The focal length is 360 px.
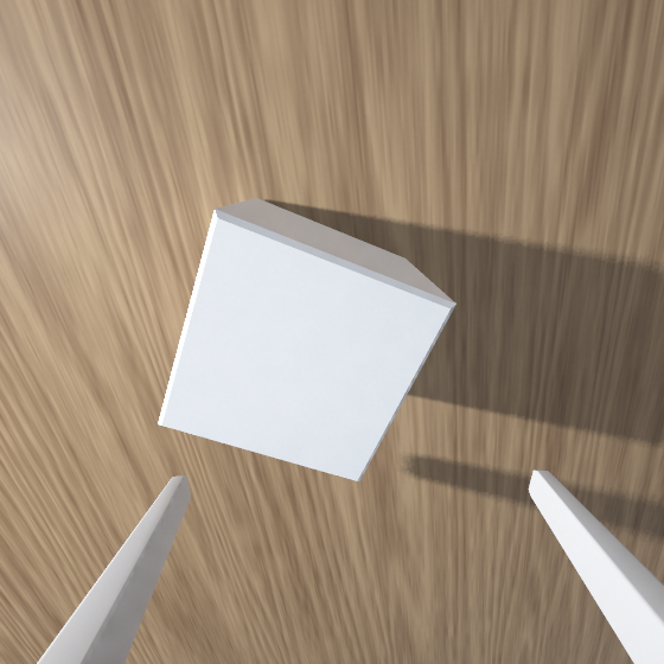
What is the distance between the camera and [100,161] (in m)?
0.105

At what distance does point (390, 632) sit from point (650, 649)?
0.162m

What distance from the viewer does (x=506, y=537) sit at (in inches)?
6.70

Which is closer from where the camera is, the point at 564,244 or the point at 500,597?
the point at 564,244

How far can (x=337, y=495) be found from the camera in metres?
0.157

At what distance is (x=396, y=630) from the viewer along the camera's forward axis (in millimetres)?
194

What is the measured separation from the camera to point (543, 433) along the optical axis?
148 millimetres

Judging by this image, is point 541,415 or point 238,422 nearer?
point 238,422

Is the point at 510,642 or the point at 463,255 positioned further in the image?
the point at 510,642

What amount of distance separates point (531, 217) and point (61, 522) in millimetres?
220

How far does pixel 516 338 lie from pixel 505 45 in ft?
0.289

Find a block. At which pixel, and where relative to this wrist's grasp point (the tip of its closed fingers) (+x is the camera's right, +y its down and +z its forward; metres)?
(299,340), offset (-0.016, -0.044, -0.037)

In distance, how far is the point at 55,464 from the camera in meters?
0.146

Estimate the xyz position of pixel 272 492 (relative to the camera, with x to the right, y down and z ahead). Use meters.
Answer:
(-0.025, 0.068, 0.155)

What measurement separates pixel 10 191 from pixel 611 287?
0.633ft

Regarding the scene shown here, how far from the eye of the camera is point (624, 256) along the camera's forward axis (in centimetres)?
12.1

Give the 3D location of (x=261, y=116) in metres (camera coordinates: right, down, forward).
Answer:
(-0.020, -0.060, 0.102)

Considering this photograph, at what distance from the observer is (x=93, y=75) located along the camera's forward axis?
9.8 cm
